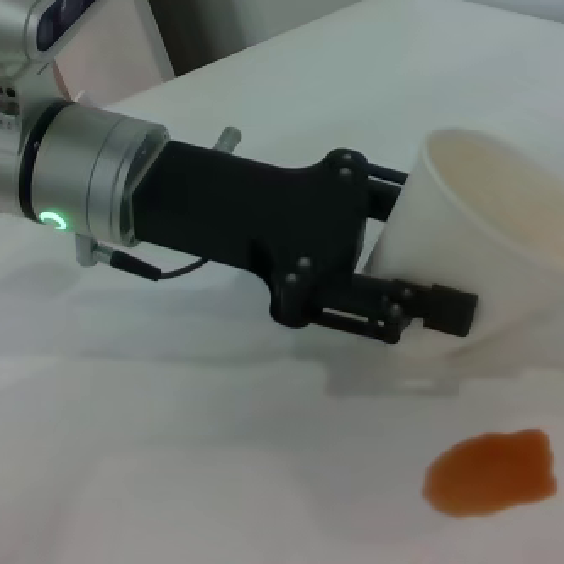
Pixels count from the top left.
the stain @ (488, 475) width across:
46 mm.
